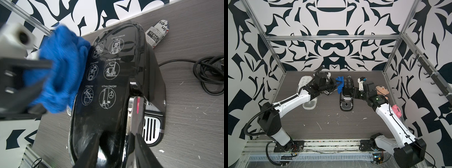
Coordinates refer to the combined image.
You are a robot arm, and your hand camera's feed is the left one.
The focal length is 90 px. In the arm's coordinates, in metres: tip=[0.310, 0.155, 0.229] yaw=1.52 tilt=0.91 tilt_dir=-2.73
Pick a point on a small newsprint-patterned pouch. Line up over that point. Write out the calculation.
Small newsprint-patterned pouch: at (158, 33)
Going straight down, the gripper lands at: (120, 138)
Error right in the image ≈ 0.040 m
Error up in the image ≈ 0.266 m
Image right, in the arm's axes = (cos(yaw), sin(yaw)) = (cos(1.52), sin(1.52)) = (0.051, 0.999)
Image up, in the arm's axes = (-sin(yaw), cos(yaw)) = (-0.999, 0.051)
Move = error right * image right + error up * image up = 0.040 * (0.051, 0.999) + 0.266 * (-0.999, 0.051) = (-0.264, 0.054) m
Target = tip + move = (0.310, 0.155) + (-0.264, 0.054) = (0.046, 0.209) m
Length of the move = sqrt((-0.264)^2 + 0.054^2) = 0.269 m
Lined up before moving (within 0.02 m)? 0.269 >= 0.02, so no
